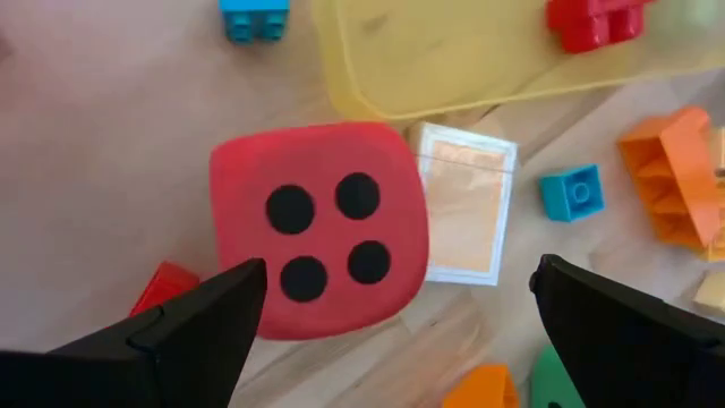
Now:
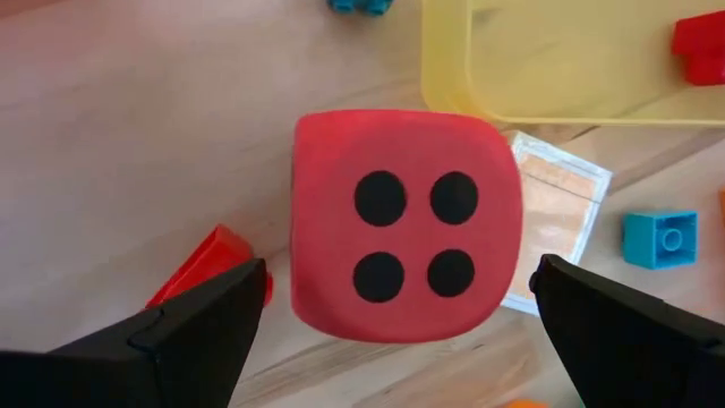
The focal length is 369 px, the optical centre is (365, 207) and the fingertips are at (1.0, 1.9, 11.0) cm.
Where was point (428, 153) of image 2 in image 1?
[327, 161]
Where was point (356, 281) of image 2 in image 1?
[284, 287]
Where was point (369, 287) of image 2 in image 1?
[298, 289]
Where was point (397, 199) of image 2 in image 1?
[305, 207]
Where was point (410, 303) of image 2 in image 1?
[339, 295]
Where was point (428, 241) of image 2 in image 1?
[342, 238]
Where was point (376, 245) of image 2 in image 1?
[295, 251]
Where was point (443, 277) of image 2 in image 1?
[363, 266]
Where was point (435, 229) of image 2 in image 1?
[346, 226]
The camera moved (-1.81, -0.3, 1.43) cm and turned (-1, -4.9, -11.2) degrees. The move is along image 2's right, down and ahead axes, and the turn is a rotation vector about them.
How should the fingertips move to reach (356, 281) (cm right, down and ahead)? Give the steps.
In image 1: (284, 287)
Lens distortion: small
With the camera's turn undone = (284, 287) rotated by (1, 4.9, 11.2) degrees = (304, 265)
Disparity in x = 304 - 356 = -52 px
Pixels from centre = 304 - 365 = -61 px
Depth = (focal length * move right - pixels from centre * move ahead) / disparity = (369 * (-1.81) - (-61) * 1.43) / (-52) = (-667.89 - (-87.23)) / (-52) = -580.66 / (-52) = 11.2 cm
Right of the camera = (x - centre x) * depth / focal length = (356 - 365) * 11.2 / 369 = -0.3 cm
Down from the camera = (y - centre y) * depth / focal length = (281 - 207) * 11.2 / 369 = 2.2 cm
Offset = (right, down, depth) - fingertips = (-0.3, 2.2, 11.2) - (1.0, 1.9, 11.0) = (-1.3, 0.3, 0.2) cm
Between the fingers? yes
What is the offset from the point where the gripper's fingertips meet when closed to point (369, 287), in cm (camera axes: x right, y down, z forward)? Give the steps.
In image 1: (298, 289)
Lens distortion: small
With the camera's turn undone = (298, 289) rotated by (1, 4.9, 11.2) degrees = (316, 270)
Disparity in x = 316 - 369 = -53 px
Pixels from centre = 316 - 365 = -49 px
Depth = (focal length * move right - pixels from centre * move ahead) / disparity = (369 * (-1.81) - (-49) * 1.43) / (-53) = (-667.89 - (-70.07)) / (-53) = -597.82 / (-53) = 11.3 cm
Right of the camera = (x - centre x) * depth / focal length = (369 - 365) * 11.3 / 369 = 0.1 cm
Down from the camera = (y - centre y) * depth / focal length = (287 - 207) * 11.3 / 369 = 2.4 cm
Offset = (right, down, depth) - fingertips = (0.1, 2.4, 11.3) - (1.0, 1.9, 11.0) = (-0.9, 0.5, 0.3) cm
Between the fingers? yes
